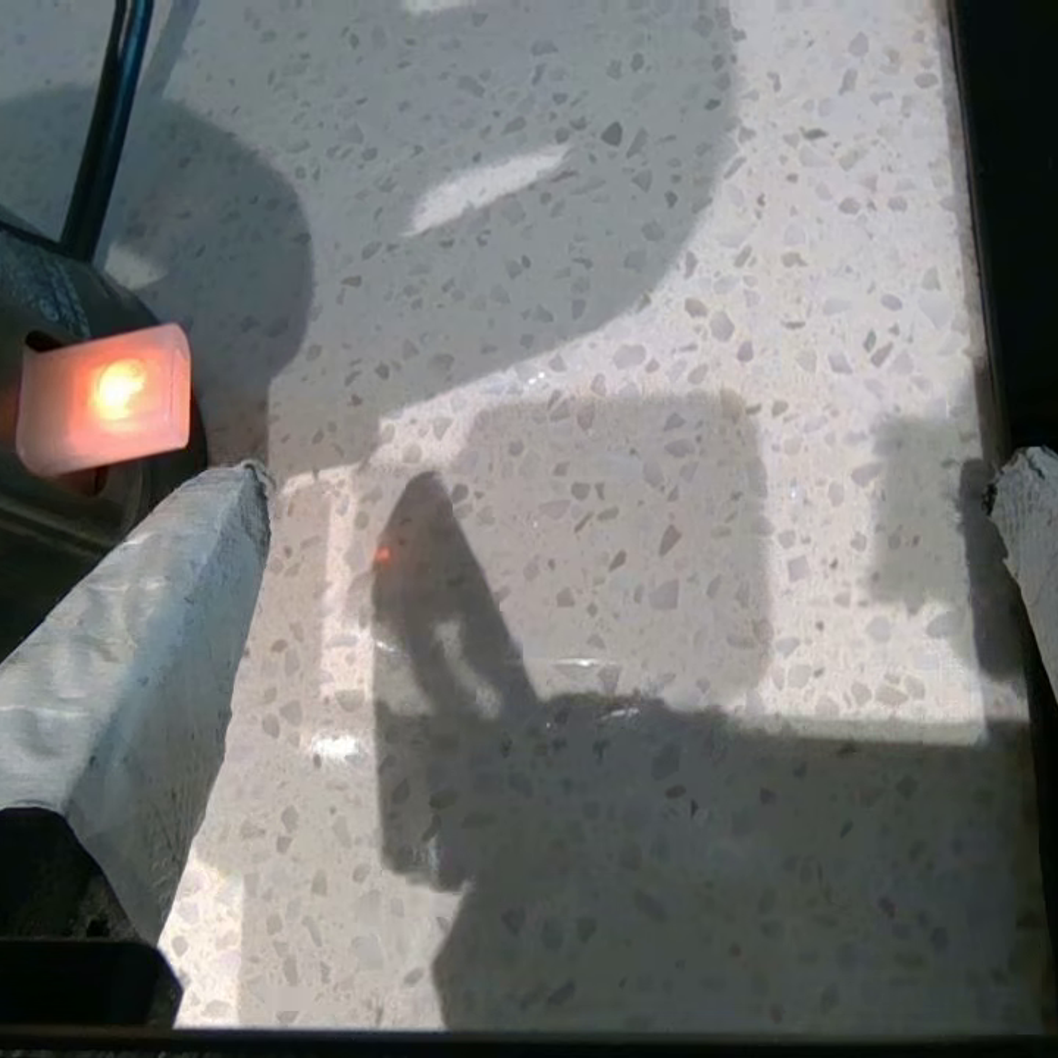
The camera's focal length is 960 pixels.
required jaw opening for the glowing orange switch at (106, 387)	2.4 cm
